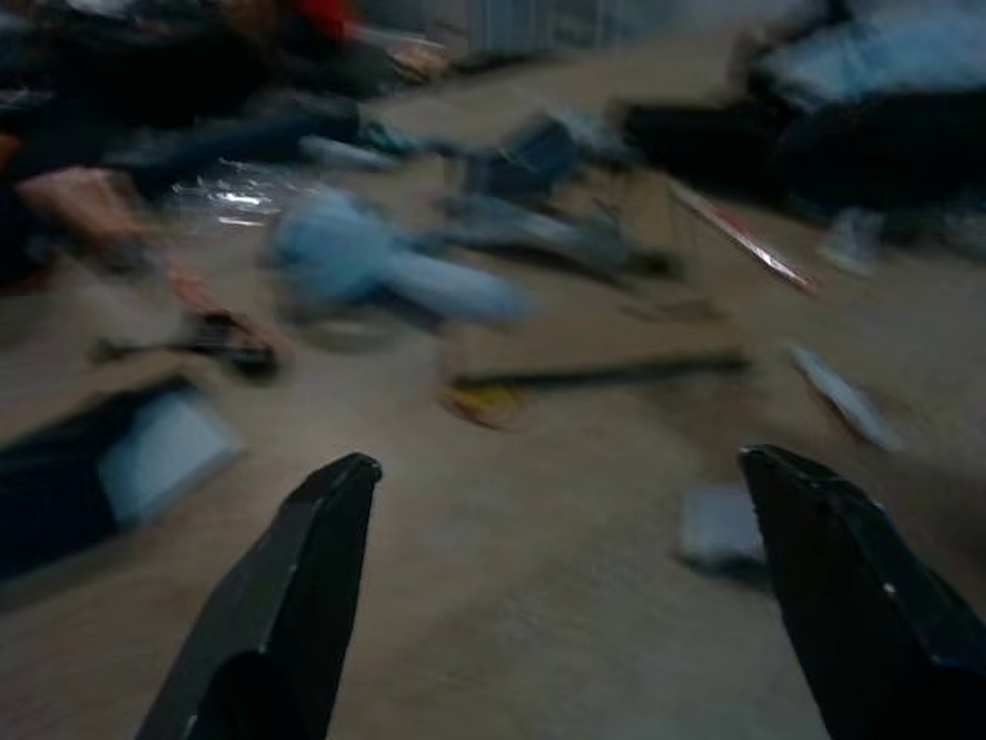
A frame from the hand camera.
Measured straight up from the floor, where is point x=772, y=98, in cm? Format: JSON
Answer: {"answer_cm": 4.1}
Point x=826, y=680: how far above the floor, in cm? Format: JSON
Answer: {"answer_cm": 12.6}
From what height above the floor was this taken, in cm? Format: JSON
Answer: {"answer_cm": 21.4}
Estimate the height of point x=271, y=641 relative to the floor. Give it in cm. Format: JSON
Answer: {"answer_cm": 15.1}
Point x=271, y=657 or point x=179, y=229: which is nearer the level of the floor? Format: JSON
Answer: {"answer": "point x=179, y=229"}
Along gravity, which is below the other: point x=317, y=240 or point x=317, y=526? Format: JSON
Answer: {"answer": "point x=317, y=240"}
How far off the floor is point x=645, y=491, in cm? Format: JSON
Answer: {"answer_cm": 0.0}
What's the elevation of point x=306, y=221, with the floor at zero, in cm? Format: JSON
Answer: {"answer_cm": 4.7}
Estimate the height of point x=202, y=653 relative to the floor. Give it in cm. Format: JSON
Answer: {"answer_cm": 15.2}
